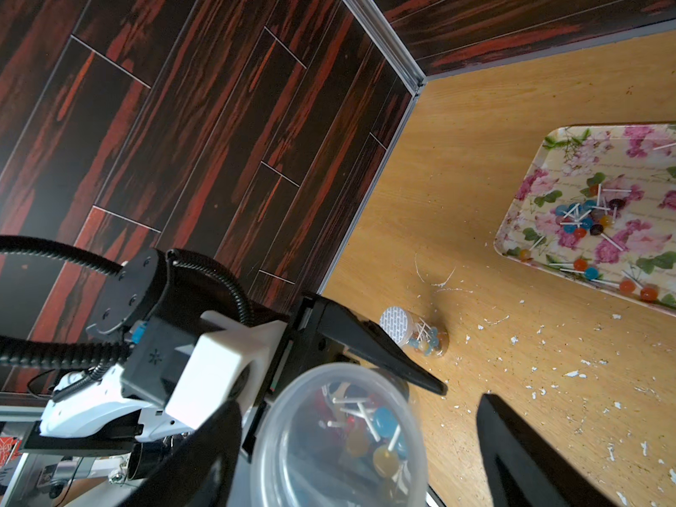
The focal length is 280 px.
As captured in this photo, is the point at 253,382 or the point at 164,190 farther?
the point at 164,190

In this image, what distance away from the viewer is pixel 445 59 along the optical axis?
27.11 inches

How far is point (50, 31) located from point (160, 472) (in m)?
0.666

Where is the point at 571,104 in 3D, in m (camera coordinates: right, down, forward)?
(0.381, -0.226, 0.435)

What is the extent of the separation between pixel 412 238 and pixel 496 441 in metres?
0.531

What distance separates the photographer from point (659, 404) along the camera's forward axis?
27.0cm

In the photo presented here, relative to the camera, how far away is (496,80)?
0.569m

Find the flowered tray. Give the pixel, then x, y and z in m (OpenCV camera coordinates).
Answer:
[655, 145], at (0.407, -0.129, 0.337)

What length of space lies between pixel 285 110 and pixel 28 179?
1.526 ft

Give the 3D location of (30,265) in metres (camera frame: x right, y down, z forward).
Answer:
(-0.537, 0.019, 0.531)

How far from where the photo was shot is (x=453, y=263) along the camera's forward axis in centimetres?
50.3

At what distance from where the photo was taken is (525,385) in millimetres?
362

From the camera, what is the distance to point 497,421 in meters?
0.083

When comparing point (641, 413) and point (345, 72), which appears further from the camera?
point (345, 72)

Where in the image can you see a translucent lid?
[334,439]

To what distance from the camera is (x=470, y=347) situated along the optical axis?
0.432 metres

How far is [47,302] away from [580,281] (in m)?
0.874

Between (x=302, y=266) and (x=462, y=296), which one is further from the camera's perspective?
(x=302, y=266)

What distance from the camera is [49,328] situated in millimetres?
572
